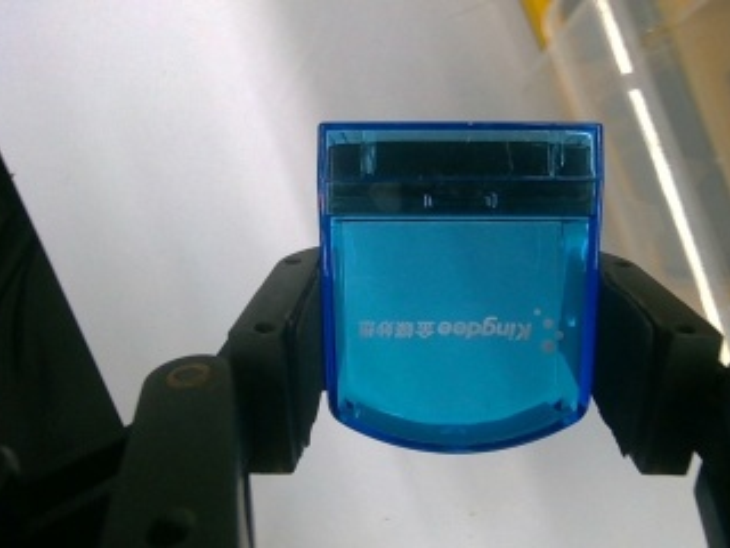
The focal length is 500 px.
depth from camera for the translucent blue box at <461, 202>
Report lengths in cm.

It's about 8.5 cm away.

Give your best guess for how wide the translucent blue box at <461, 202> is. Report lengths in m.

0.048 m

